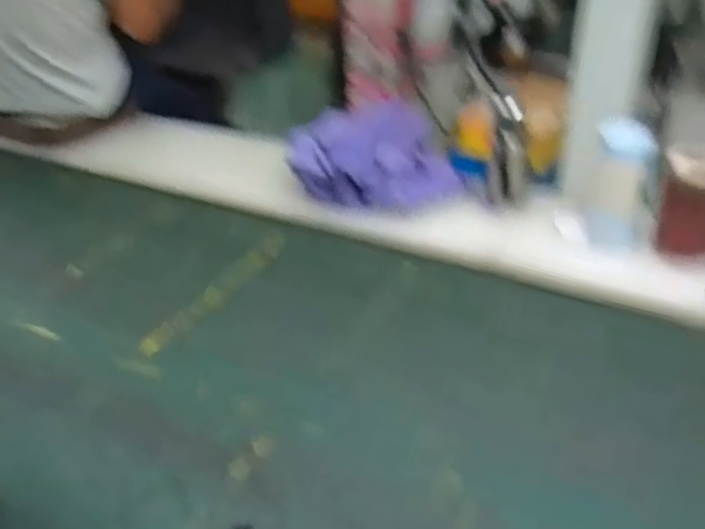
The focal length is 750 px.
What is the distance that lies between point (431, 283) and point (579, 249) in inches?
9.97

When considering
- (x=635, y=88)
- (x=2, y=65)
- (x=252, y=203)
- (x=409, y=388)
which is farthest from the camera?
(x=2, y=65)

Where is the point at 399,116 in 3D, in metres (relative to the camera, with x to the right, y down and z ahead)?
(0.091, -0.282, 1.440)

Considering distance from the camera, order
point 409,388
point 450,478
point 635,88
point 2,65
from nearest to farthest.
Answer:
point 450,478 → point 409,388 → point 635,88 → point 2,65

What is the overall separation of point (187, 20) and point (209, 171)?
1.727ft

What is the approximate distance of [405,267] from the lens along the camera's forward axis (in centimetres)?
129.6

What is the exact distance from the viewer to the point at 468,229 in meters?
1.276

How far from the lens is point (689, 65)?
2.256m

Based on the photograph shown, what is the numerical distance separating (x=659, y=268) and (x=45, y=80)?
1.281 meters

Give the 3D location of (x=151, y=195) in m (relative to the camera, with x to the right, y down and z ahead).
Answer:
(-0.371, -0.127, 1.422)

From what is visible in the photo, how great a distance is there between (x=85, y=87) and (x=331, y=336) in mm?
915

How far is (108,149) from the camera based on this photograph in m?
1.572

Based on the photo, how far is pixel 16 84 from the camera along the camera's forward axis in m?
1.614

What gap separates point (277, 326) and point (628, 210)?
1.913ft

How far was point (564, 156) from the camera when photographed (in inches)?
52.25

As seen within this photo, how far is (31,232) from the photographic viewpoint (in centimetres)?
138.8

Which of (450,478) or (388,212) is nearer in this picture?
(450,478)

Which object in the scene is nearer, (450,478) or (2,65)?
(450,478)

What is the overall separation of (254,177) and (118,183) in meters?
0.253

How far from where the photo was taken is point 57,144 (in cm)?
168.7

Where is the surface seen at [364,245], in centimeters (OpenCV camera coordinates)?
(2.3, -3.4, 134.4)

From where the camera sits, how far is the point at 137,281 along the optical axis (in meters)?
1.254

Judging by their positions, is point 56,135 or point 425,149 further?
point 56,135
